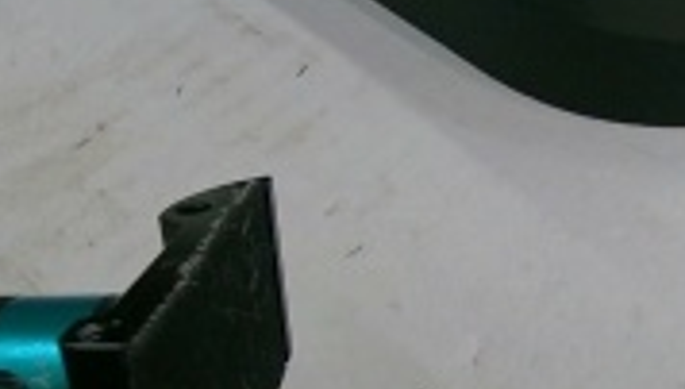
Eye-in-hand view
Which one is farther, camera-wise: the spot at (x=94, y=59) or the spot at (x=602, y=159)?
the spot at (x=94, y=59)
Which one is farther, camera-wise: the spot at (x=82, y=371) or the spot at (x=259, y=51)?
the spot at (x=259, y=51)
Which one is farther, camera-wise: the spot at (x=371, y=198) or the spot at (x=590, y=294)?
the spot at (x=371, y=198)
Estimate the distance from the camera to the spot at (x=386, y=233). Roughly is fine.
8 inches
